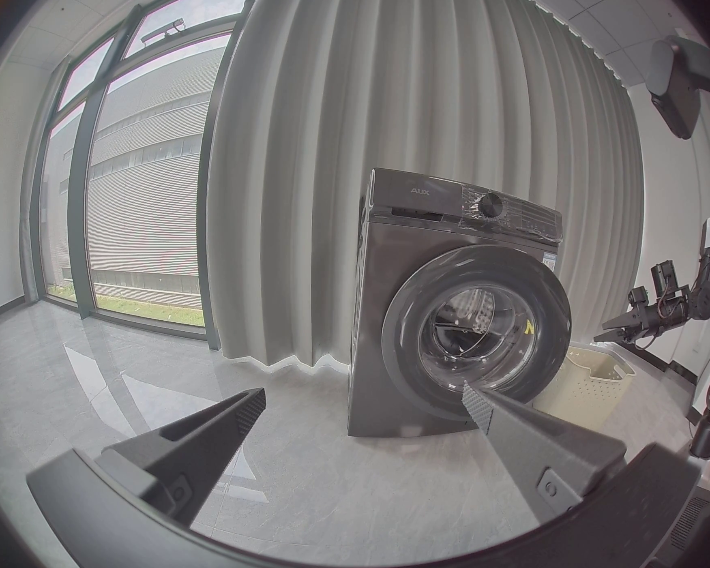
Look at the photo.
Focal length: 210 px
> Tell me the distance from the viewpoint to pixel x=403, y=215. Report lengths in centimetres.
45.3cm
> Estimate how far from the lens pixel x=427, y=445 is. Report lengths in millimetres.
616mm
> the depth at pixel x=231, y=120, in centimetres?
67.3cm
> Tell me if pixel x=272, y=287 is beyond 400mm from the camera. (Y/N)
Y
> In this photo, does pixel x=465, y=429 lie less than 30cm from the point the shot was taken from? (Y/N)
N
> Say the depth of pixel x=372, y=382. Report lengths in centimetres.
56.8cm
